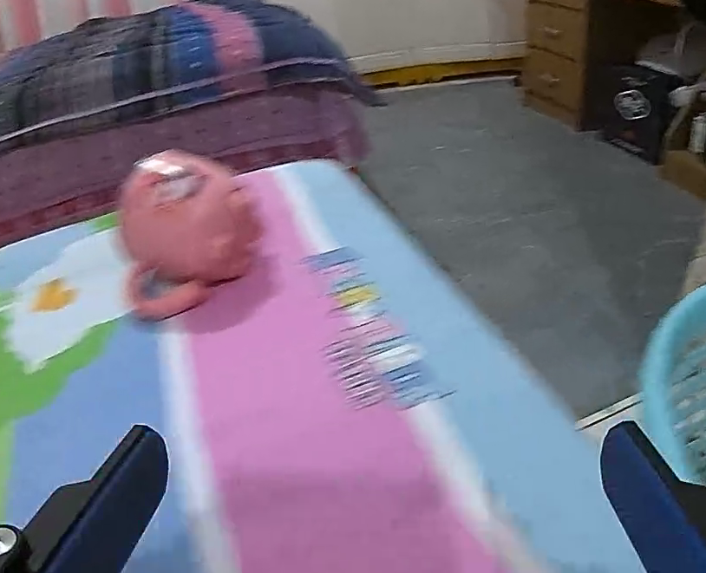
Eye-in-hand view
Straight-line distance, pixel (391, 177) to the colourful cartoon-print bed cover at (347, 563): 1514 mm.
Behind the colourful cartoon-print bed cover at (347, 563), at a greater camera distance, sits pixel (86, 439), by 56 mm.
The camera sees pixel (653, 188) at a depth of 1457 mm.
From the lens, pixel (440, 448) is about 218 mm away.
